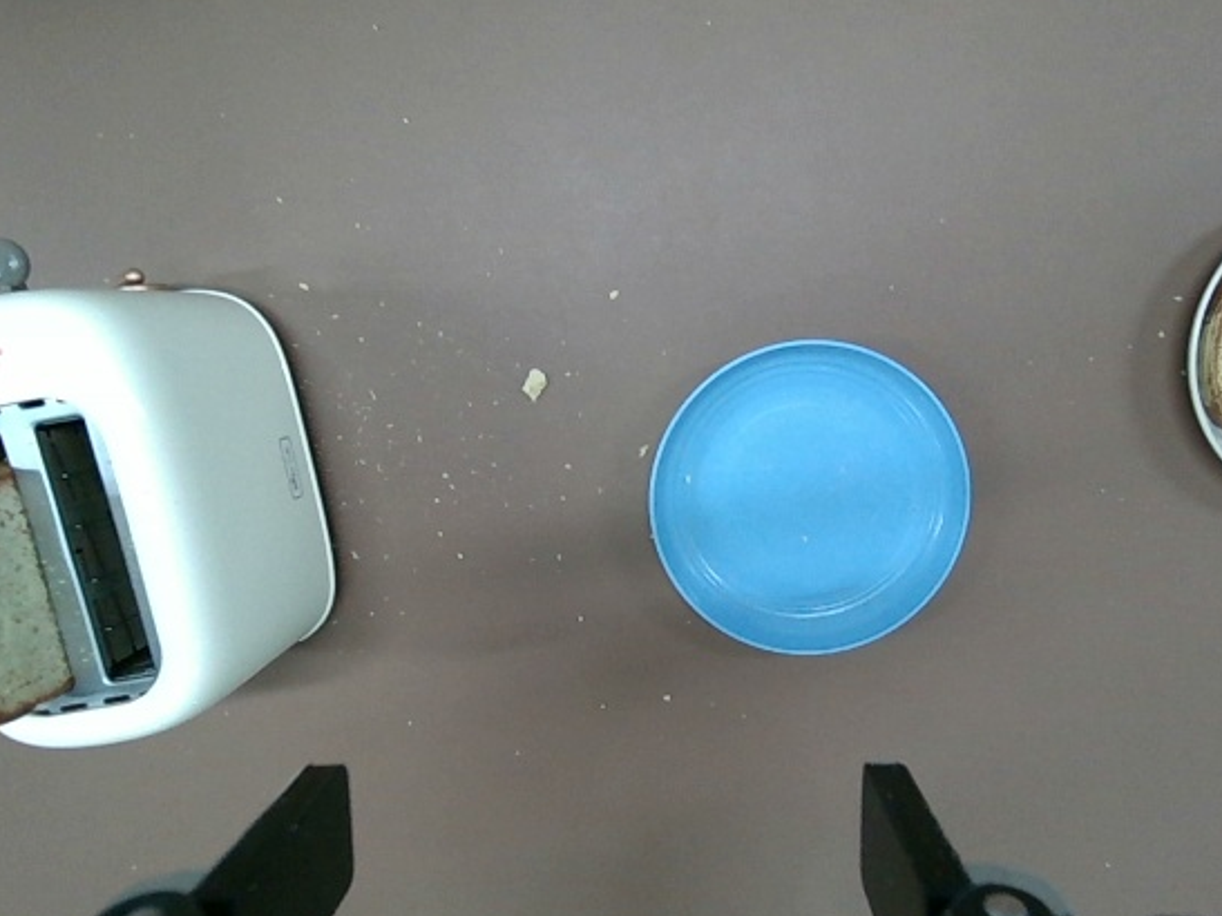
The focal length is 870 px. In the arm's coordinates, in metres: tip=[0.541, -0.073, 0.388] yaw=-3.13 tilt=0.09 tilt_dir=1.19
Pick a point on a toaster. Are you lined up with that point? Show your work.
Toaster: at (137, 405)
Going straight down, the gripper lands at: (669, 447)
Gap right in the image ≈ -0.240 m
Gap up in the image ≈ 0.048 m
Image right, in the arm's axes = (cos(yaw), sin(yaw)) = (cos(-3.13), sin(-3.13)) = (-1.000, -0.012)
Image up, in the arm's axes = (-sin(yaw), cos(yaw)) = (0.012, -1.000)
Move = gap right × image right + gap up × image up = -0.240 × (-1.000, -0.012) + 0.048 × (0.012, -1.000) = (0.241, -0.045) m
New position = tip + move = (0.541, -0.073) + (0.241, -0.045) = (0.782, -0.118) m
Length of the move = √(0.241² + (-0.045)²) = 0.245 m
Lined up (within 0.02 m)? 0.245 ≥ 0.02, so no
